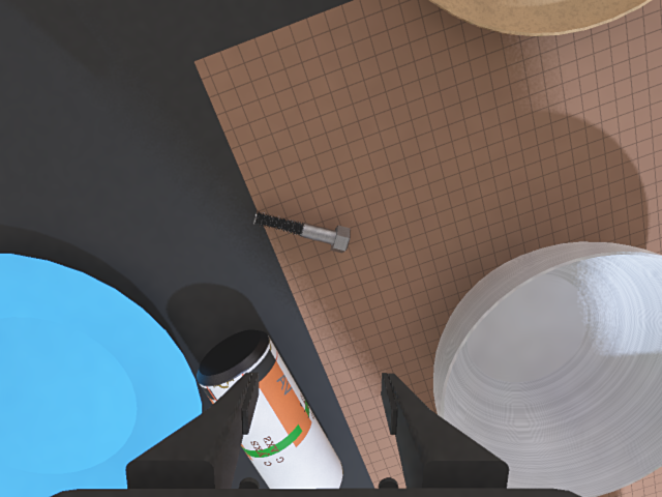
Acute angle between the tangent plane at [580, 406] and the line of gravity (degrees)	42 deg
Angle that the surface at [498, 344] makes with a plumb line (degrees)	90 deg
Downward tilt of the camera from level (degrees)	70 deg
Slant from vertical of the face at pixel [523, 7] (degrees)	70 deg
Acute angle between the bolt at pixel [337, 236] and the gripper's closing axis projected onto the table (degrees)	15 deg
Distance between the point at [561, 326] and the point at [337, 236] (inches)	7 inches
